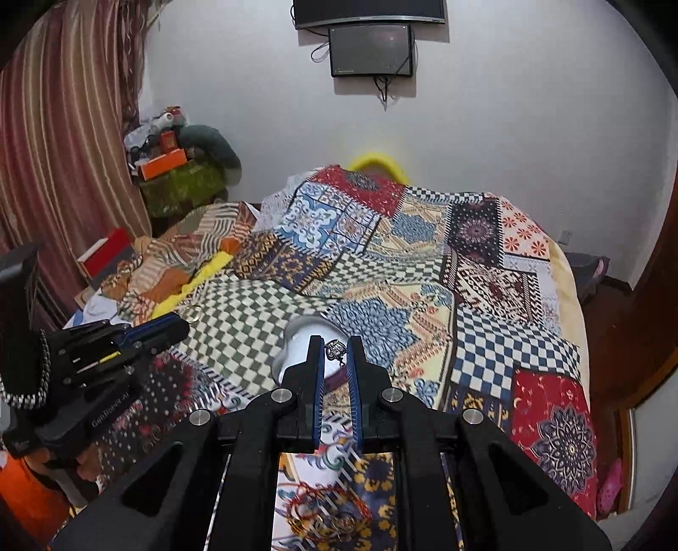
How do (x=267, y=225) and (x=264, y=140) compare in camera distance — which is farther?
(x=264, y=140)

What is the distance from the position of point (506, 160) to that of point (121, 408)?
1521 mm

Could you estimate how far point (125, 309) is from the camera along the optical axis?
611 millimetres

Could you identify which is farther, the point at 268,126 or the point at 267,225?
the point at 268,126

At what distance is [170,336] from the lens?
0.162 metres

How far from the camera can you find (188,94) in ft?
4.171

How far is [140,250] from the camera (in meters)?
0.834

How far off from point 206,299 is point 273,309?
4.87 inches

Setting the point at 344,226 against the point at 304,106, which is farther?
the point at 304,106

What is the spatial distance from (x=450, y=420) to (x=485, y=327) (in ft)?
0.959

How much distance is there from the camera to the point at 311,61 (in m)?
1.007

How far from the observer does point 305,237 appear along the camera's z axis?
55.5 cm

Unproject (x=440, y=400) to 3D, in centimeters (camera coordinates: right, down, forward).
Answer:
(10.8, 11.9, 22.4)

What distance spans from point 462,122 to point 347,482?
1.391m

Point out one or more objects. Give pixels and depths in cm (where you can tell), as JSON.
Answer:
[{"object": "orange box", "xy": [162, 164], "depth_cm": 114.6}, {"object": "striped curtain", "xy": [63, 140]}, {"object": "dark screen", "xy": [370, 50]}, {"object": "silver ornament", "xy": [336, 350], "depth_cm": 12.8}]

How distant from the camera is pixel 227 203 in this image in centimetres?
101.3

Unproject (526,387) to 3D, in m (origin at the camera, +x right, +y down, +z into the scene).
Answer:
(0.232, 0.127, 0.225)

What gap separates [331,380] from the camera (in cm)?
26.7
